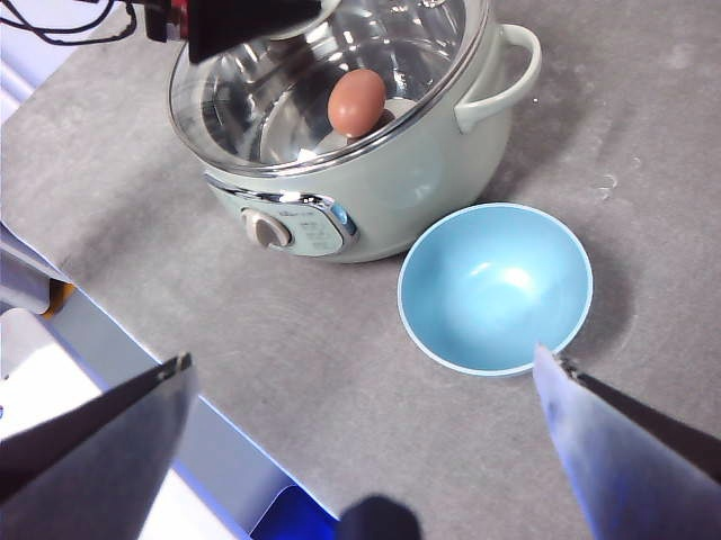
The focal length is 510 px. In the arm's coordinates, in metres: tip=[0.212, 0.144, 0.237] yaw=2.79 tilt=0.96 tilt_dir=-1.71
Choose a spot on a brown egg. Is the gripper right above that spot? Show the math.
Brown egg: pixel (357, 101)
Going straight down, the gripper lands at: (468, 497)
Offset right in the picture ≈ -0.048 m
Offset up in the picture ≈ 0.270 m
Picture right, in the arm's axes = (cos(yaw), sin(yaw)) = (cos(2.79), sin(2.79)) = (-0.939, 0.344)
Picture up, in the arm's axes = (-sin(yaw), cos(yaw)) = (-0.344, -0.939)
Move = offset right * picture right + offset up * picture up = -0.048 * (-0.939, 0.344) + 0.270 * (-0.344, -0.939) = (-0.048, -0.270) m
Target = tip + move = (0.212, 0.144) + (-0.048, -0.270) = (0.164, -0.126) m
Length of the move = sqrt((-0.048)^2 + (-0.270)^2) = 0.274 m
Lined up (within 0.02 m)? 0.274 >= 0.02, so no
